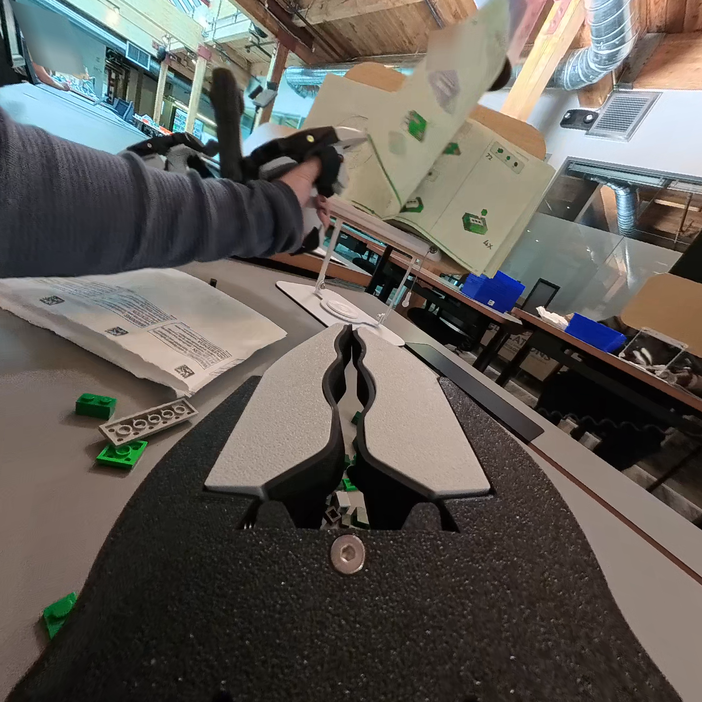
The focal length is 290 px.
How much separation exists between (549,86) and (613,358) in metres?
2.909

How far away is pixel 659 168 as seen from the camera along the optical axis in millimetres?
2762

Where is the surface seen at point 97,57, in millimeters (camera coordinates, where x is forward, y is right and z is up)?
(4714, -4064, 4702)

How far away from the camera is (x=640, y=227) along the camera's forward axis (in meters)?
3.011

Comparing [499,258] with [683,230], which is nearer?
[499,258]

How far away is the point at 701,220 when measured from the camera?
8.912 ft

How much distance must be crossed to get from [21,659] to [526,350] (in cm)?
209.9

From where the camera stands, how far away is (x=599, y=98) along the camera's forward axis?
2940mm

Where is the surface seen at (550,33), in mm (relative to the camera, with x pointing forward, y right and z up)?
(2240, 1517, 2412)

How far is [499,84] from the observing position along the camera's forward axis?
552mm

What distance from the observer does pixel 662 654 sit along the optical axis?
19.6 centimetres

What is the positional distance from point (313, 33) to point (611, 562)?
24.058 ft

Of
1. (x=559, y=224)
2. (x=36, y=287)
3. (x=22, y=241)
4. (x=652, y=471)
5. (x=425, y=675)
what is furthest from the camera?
(x=559, y=224)

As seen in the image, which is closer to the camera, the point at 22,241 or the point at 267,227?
the point at 22,241

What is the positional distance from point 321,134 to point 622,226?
4.164 m

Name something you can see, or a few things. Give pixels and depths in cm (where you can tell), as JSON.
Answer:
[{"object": "instruction booklet", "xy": [448, 182], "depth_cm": 42.8}, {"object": "grey plate", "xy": [148, 421], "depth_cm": 17.3}, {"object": "white wire stand", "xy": [342, 300]}, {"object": "torn white paper bag", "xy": [133, 327], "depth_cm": 22.0}]

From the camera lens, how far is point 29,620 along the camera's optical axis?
3.84 inches

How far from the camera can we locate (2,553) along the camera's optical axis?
108mm
